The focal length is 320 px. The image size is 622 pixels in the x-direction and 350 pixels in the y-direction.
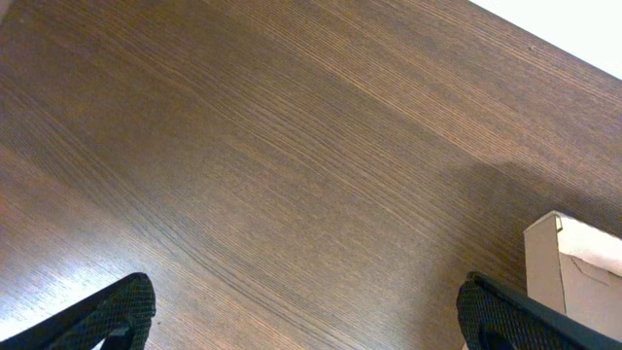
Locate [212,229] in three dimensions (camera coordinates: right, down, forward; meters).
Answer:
(-0.116, 0.062, 0.365)

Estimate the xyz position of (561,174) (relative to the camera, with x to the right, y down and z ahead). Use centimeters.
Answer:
(27.2, -0.2, 34.1)

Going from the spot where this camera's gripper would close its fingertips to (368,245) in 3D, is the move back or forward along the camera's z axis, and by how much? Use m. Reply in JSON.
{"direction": "forward", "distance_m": 0.257}

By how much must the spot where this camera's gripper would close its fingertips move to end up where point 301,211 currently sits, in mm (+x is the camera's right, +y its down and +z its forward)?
(-11, 6, 264)

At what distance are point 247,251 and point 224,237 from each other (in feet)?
0.103

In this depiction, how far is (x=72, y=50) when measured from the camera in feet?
1.266

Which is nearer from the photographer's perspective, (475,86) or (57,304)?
(475,86)

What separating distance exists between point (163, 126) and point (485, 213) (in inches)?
15.02

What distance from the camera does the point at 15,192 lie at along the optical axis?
0.384 metres

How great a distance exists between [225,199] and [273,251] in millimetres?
81

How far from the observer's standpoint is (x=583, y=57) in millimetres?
343

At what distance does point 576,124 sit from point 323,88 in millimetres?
281

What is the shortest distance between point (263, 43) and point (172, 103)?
0.426 ft

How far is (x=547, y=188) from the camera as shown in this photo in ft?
1.121

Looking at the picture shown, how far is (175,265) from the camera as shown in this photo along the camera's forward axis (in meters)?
0.367

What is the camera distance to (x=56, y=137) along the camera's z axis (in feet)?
1.256

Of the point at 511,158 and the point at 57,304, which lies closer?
the point at 511,158

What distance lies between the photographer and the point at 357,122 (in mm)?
358

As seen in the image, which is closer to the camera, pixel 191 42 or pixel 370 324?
pixel 370 324

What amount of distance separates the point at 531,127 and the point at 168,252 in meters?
0.434

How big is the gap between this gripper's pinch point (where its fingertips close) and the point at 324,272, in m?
0.270

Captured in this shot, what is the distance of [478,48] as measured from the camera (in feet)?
1.155

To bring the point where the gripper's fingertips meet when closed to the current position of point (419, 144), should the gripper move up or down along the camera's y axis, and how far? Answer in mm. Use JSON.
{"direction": "up", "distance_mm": 69}

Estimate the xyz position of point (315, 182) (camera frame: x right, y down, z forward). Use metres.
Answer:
(0.003, 0.007, 0.359)

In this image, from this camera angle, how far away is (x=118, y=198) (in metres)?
0.374
